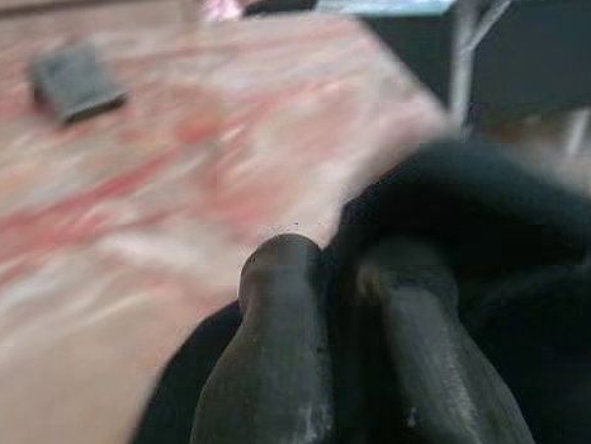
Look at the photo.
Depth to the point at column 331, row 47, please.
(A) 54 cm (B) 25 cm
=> A
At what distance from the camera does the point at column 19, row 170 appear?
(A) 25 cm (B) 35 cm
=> B
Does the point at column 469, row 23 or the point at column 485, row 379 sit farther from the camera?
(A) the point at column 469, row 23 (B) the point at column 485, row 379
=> A
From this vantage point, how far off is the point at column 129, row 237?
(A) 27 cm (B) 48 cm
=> A
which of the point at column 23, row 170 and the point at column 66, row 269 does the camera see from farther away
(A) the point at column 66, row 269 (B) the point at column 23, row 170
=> B
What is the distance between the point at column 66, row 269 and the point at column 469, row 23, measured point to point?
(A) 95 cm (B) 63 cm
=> B
